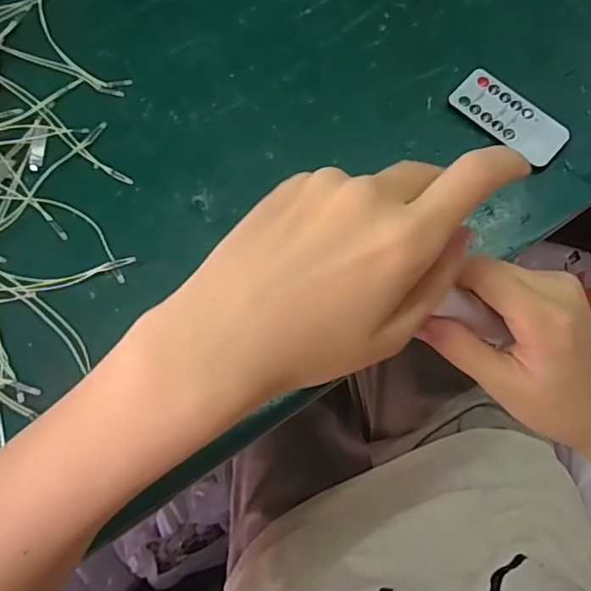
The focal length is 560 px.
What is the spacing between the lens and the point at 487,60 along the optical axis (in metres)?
0.389

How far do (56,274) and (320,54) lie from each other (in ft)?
0.799

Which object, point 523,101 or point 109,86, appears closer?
point 523,101

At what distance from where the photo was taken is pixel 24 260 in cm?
40.6

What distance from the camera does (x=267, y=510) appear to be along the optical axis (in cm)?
62.2

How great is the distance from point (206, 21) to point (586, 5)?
0.302m

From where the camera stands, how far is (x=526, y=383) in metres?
0.256

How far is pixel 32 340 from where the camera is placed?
394 millimetres

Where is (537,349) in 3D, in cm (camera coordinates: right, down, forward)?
(10.7, 2.3, 24.4)

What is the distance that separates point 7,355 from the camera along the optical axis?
394 millimetres

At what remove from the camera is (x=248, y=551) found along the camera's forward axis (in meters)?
0.614

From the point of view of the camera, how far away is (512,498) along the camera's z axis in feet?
1.690

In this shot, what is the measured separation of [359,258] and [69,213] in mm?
289

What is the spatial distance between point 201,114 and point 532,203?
248 mm

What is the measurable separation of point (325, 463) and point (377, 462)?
0.061 meters

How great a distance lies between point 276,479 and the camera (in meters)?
0.645

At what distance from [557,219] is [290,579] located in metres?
0.403

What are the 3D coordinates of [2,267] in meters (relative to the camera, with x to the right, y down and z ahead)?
(-0.193, -0.023, 0.407)

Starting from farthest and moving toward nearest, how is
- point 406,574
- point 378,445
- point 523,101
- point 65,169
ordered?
point 378,445
point 406,574
point 65,169
point 523,101

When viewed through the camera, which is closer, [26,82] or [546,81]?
[546,81]

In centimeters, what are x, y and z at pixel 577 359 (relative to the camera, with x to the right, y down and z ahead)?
(12.4, 2.8, 24.0)

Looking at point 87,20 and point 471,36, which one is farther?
point 87,20

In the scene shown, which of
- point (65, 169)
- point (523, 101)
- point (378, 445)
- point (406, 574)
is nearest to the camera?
point (523, 101)
